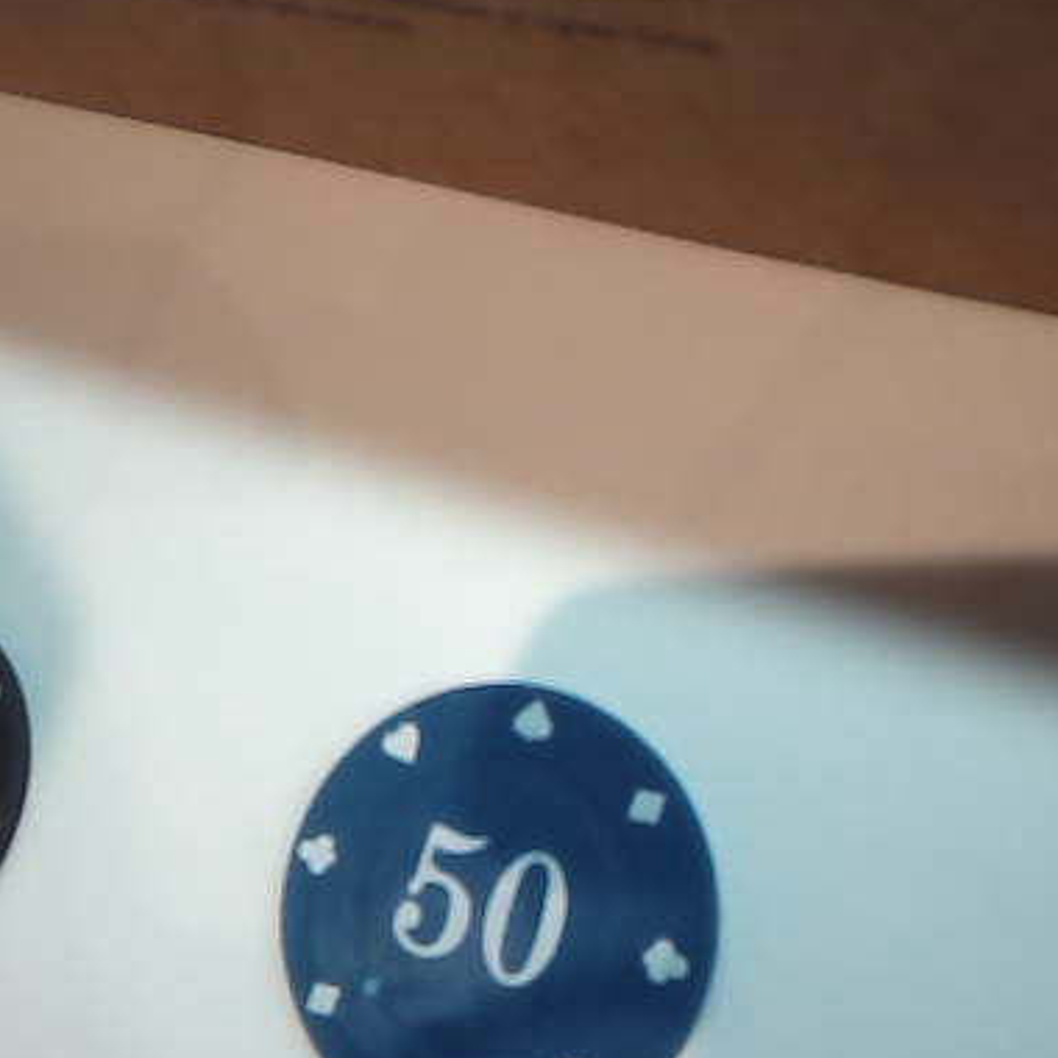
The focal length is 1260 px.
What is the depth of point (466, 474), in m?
0.120
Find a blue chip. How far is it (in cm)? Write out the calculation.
Pixel: (502, 883)
Edges: (309, 808), (688, 1027)
Apparent size = √((688 - 309)² + (1027 - 808)²) = 438 px
Real size ≈ 3.9 cm
Depth = focal length × real size / apparent size = 1260 × 3.9 / 438 = 11.2 cm
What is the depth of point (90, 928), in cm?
12.3
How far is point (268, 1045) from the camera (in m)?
0.115
